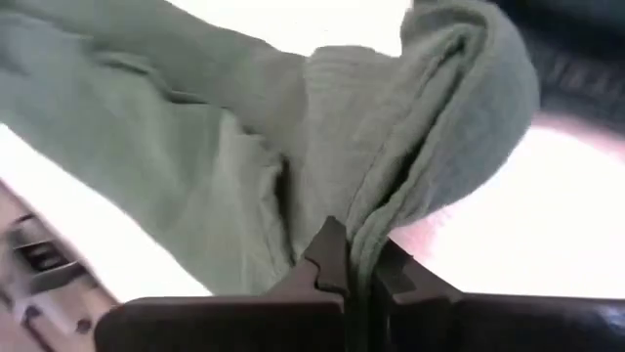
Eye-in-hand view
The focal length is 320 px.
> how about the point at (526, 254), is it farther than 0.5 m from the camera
No.
